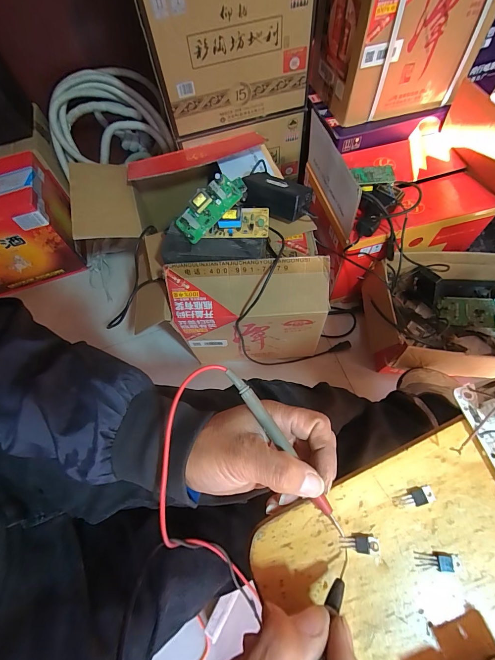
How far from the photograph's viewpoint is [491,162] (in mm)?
683

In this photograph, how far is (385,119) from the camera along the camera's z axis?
77.6cm

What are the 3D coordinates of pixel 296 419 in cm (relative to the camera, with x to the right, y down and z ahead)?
(4.0, 7.0, 26.0)

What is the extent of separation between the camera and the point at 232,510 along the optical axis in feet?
1.365

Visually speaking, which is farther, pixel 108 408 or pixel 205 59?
pixel 205 59

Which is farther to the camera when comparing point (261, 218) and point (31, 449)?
point (261, 218)

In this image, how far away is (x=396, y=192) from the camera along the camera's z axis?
0.691 metres

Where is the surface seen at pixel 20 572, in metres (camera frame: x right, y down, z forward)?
(-0.228, 0.239, 0.335)

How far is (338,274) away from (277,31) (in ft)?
1.893

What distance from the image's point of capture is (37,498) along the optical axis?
35.0 centimetres

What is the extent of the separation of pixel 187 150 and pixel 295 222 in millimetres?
399

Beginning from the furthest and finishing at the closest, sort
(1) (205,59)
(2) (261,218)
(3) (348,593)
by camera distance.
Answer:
1. (1) (205,59)
2. (2) (261,218)
3. (3) (348,593)

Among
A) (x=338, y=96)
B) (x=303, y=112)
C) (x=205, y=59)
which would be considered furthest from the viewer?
(x=303, y=112)

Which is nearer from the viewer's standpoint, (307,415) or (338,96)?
(307,415)

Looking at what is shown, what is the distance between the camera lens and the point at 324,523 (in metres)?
0.244

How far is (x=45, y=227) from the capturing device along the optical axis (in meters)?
0.846

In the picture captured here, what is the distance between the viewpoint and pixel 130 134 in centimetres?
109.9

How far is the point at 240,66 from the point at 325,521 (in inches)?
35.64

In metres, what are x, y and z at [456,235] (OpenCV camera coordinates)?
(0.518, -0.240, 0.758)

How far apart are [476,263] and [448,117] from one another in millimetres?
394

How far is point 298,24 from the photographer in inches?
25.83

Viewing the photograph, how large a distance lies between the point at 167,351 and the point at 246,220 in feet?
1.656

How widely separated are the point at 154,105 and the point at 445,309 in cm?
110.2
